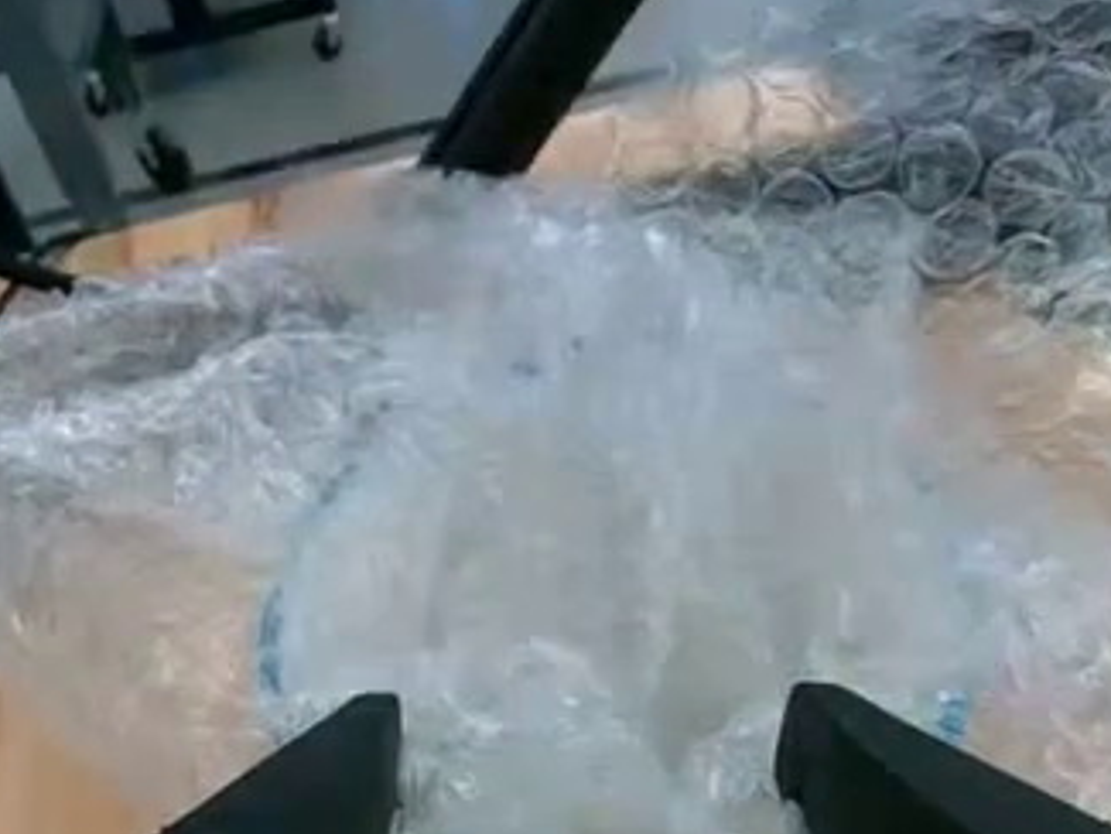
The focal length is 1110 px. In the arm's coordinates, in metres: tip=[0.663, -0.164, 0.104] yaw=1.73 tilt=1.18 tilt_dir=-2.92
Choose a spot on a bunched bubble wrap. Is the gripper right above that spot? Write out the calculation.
Bunched bubble wrap: pixel (586, 822)
Where the gripper would land: (620, 777)
Offset right in the picture ≈ -0.004 m
Offset up in the picture ≈ -0.004 m
Picture right, in the arm's axes = (cos(yaw), sin(yaw)) = (cos(1.73), sin(1.73)) = (-0.159, 0.987)
Picture up, in the arm's axes = (-sin(yaw), cos(yaw)) = (-0.987, -0.159)
Move = offset right · picture right + offset up · picture up = -0.004 · (-0.159, 0.987) + (-0.004) · (-0.987, -0.159) = (0.005, -0.003) m
Goal = tip + move = (0.663, -0.164) + (0.005, -0.003) = (0.668, -0.167) m
Distance to move = √(0.005² + (-0.003)²) = 0.006 m
Lined up (within 0.02 m)? 0.006 < 0.02, so yes
